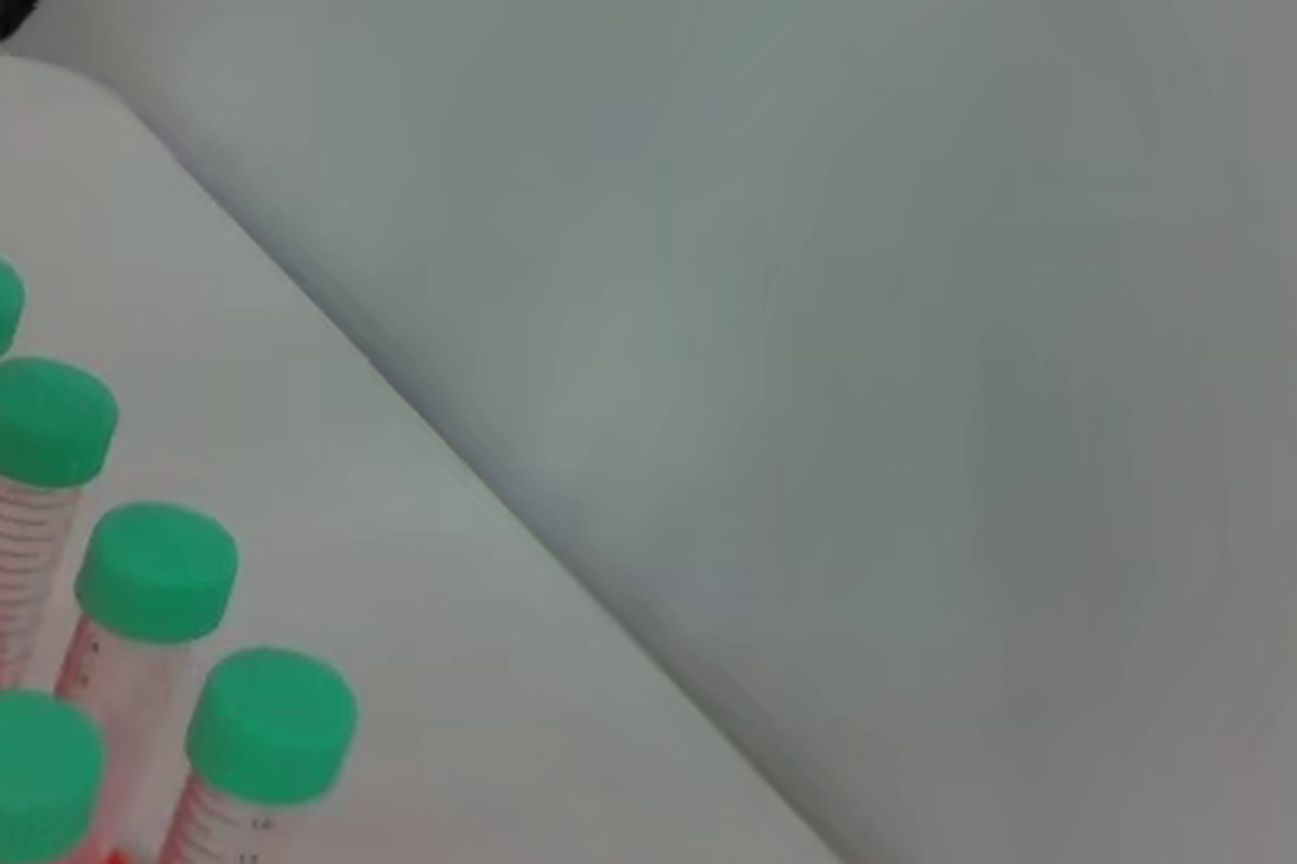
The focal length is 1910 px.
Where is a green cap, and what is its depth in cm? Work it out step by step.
Position in the image: (279, 713)
Opposite edges: (201, 703), (345, 751)
Size in the image = √((345 − 201)² + (751 − 703)²) = 152 px
Real size ≈ 2.1 cm
Depth = focal length × real size / size in the image = 1910 × 2.1 / 152 = 26.4 cm
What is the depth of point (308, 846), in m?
0.436
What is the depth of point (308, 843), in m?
0.436
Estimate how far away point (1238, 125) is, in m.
0.423
